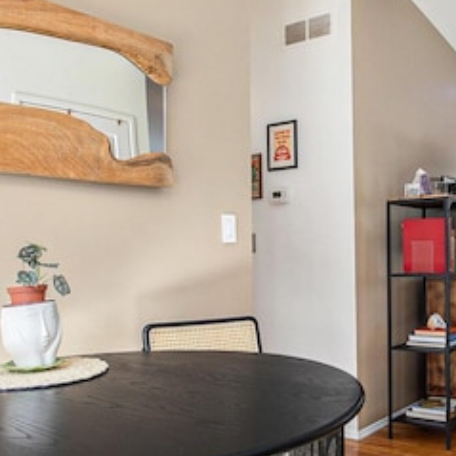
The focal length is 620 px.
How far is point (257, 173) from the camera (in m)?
3.615
